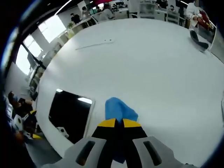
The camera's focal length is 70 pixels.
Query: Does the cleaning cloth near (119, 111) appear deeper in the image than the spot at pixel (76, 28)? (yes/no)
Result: No.
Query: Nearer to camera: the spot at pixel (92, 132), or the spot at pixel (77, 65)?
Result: The spot at pixel (92, 132).
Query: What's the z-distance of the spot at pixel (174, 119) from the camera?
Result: 127 millimeters.
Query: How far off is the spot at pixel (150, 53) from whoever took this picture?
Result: 239 millimeters.
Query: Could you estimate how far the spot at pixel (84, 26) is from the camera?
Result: 2896 millimeters.
